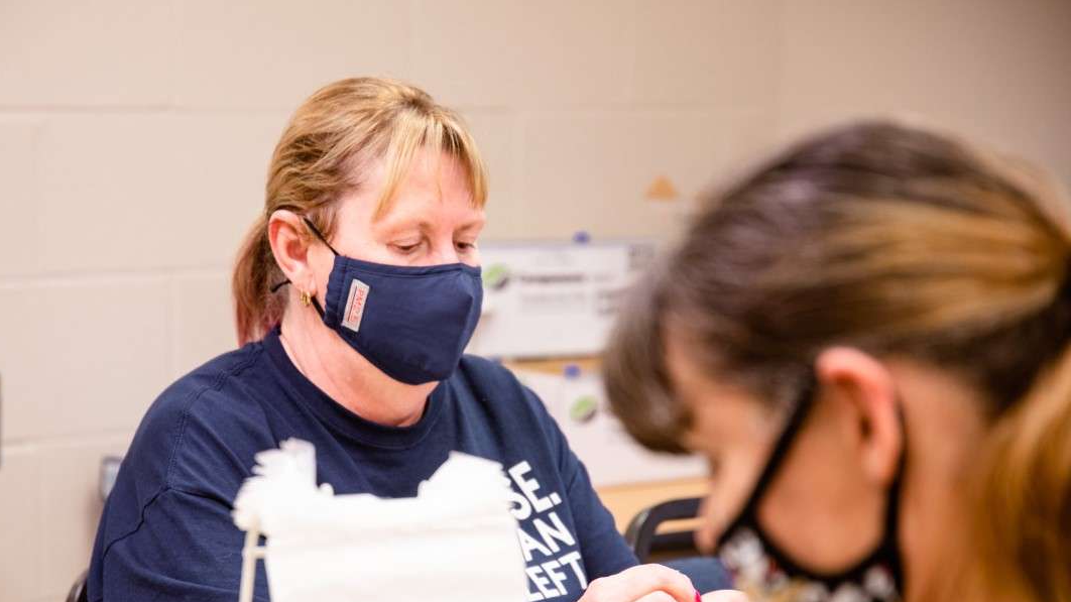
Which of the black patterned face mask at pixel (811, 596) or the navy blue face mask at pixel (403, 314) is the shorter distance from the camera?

black patterned face mask

